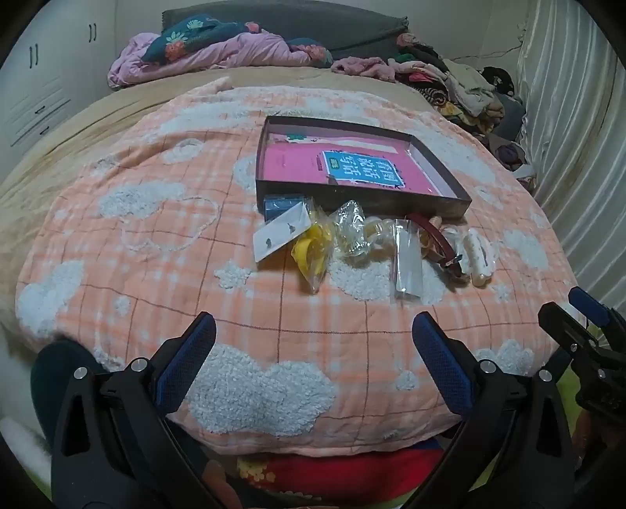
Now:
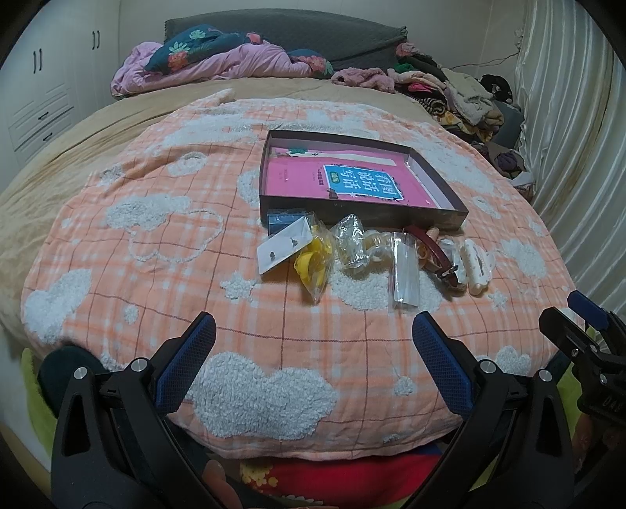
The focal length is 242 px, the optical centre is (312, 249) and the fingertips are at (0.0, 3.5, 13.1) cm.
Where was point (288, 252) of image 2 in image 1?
[285, 239]
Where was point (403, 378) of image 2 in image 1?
[405, 372]
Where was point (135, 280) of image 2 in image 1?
[128, 270]
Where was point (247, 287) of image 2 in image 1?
[242, 276]
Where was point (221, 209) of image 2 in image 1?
[216, 195]
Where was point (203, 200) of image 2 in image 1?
[198, 187]
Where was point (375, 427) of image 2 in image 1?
[376, 423]
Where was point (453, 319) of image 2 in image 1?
[456, 311]
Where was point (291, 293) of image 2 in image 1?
[289, 282]
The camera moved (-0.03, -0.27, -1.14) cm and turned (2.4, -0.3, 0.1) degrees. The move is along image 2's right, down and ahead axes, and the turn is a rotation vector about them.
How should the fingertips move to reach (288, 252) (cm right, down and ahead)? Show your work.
Match in image 1: (285, 239)
Lens distortion: small
With the camera's turn undone = (285, 239) rotated by (-2.4, 0.3, -0.1) degrees = (286, 249)
Parallax in y = 249 - 252 = -3 px, too small to triangulate
Depth by eye ≈ 22.4 cm
Right of the camera = (x - centre x) × depth / focal length = (288 - 312) × 22.4 / 242 = -2.2 cm
Down from the camera = (y - centre y) × depth / focal length = (252 - 249) × 22.4 / 242 = 0.3 cm
From the fingertips = (right, down, depth) - fingertips = (-2.2, 0.3, 22.4) - (0.0, 3.5, 13.1) = (-2.2, -3.2, 9.3) cm
Would the fingertips close on that exact spot? no
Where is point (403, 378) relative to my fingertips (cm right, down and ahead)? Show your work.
Match in image 1: (405, 372)
Lens distortion: too large to triangulate
Depth by eye ≈ 19.2 cm
Right of the camera ≈ 8.6 cm
Down from the camera ≈ 12.1 cm
From the fingertips = (right, down, depth) - fingertips = (8.6, 12.1, 19.2) - (0.0, 3.5, 13.1) = (8.6, 8.6, 6.1) cm
Would the fingertips close on that exact spot? no
